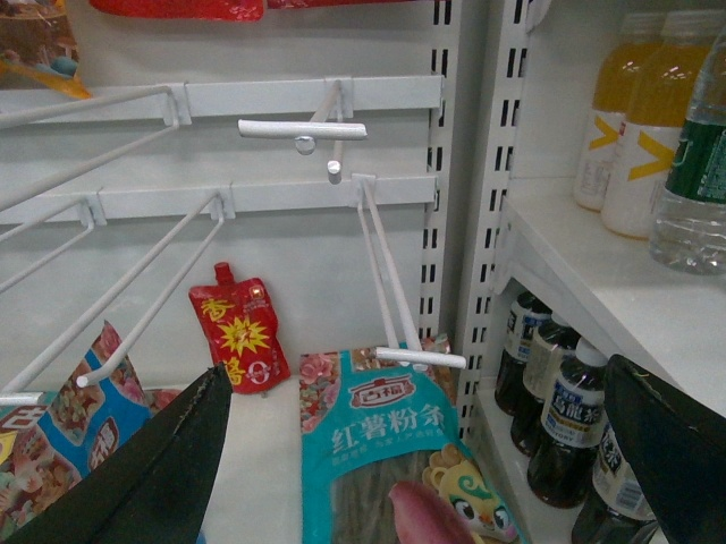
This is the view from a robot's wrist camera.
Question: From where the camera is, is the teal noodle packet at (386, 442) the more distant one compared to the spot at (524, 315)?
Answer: Nope

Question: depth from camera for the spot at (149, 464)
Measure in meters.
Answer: 0.070

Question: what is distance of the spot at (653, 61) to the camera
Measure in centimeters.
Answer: 37.0

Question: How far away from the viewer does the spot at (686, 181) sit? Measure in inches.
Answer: 13.5

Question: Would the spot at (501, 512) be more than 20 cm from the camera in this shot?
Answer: Yep

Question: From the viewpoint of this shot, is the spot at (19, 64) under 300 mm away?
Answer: Nope

